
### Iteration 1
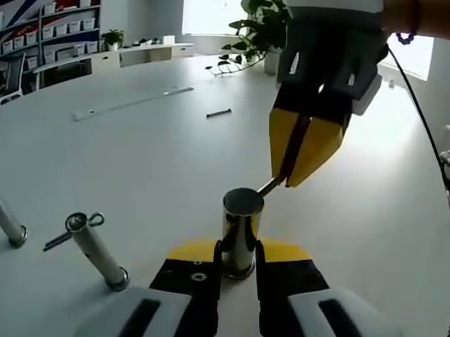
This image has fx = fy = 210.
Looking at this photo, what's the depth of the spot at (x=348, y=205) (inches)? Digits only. 7.4
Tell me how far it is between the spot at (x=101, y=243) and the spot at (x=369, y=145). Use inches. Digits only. 14.8
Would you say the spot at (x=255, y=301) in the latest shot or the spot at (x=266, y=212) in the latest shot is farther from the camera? spot at (x=266, y=212) in the latest shot
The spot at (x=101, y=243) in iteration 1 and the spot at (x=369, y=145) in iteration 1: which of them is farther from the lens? spot at (x=369, y=145) in iteration 1

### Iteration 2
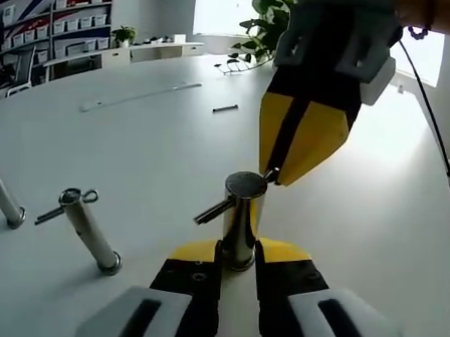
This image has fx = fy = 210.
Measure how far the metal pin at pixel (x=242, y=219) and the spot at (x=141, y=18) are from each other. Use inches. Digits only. 227.4
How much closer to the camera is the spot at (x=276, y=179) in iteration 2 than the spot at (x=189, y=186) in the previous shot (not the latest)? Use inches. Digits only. 3.9
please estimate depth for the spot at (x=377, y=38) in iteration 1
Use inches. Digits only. 3.9
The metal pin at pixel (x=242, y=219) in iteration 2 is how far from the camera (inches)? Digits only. 3.7
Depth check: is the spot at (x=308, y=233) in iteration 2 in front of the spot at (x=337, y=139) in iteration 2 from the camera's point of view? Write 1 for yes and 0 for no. 0
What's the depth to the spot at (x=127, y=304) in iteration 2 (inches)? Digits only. 2.3
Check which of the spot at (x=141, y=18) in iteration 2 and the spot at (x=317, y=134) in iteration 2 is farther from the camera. spot at (x=141, y=18) in iteration 2
